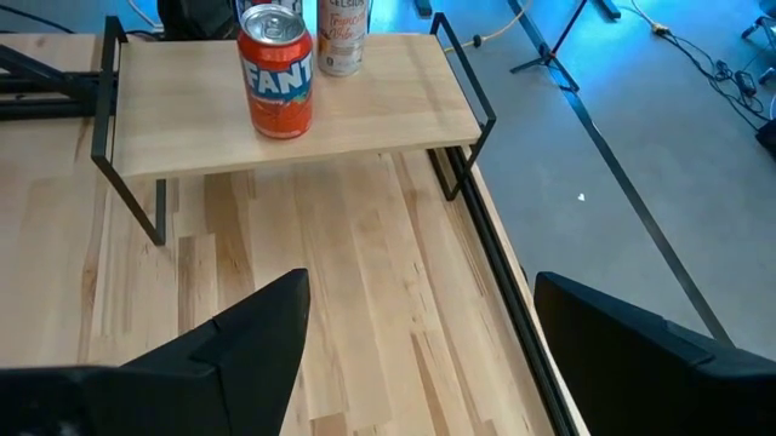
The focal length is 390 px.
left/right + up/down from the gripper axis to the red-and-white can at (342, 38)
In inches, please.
2.8 in left and 3.6 in up
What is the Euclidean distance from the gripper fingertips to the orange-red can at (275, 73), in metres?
roughly 0.303 m
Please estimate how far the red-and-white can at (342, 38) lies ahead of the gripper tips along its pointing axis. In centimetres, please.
roughly 39.3 cm
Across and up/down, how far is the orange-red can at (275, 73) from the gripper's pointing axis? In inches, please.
4.6 in left and 2.1 in up
